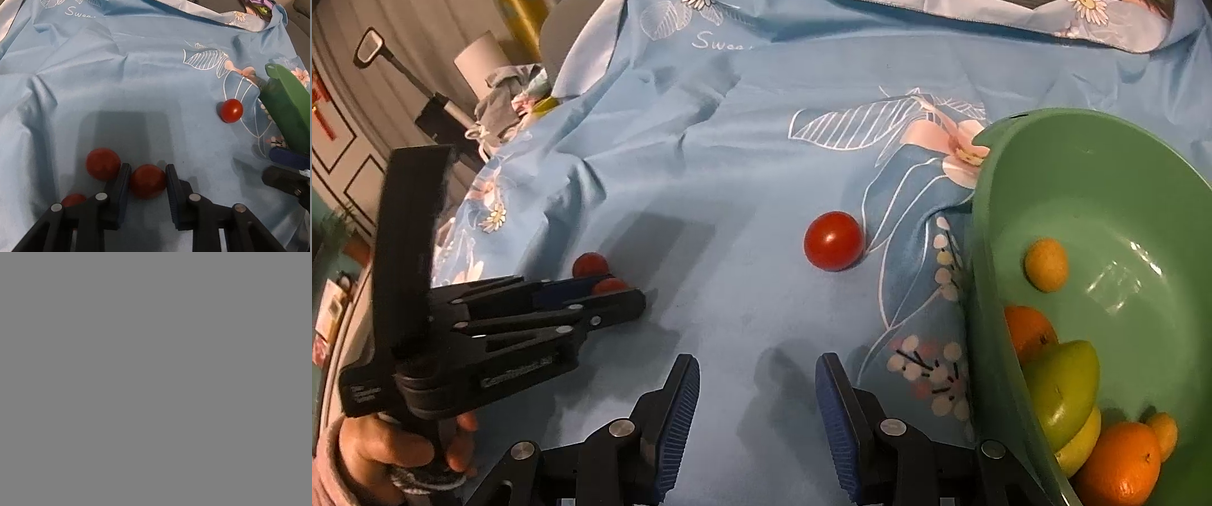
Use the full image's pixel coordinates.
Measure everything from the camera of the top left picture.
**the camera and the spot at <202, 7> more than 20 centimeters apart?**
Yes.

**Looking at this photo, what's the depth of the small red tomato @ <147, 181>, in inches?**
Estimated at 4.0 inches.

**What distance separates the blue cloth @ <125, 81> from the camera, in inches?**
6.7 inches from the camera.

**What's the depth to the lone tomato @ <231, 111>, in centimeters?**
Roughly 16.7 centimeters from the viewpoint.

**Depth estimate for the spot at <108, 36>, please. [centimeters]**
I'd estimate 20.4 centimeters.

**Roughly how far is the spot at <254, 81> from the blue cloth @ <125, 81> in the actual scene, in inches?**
About 8.8 inches apart.

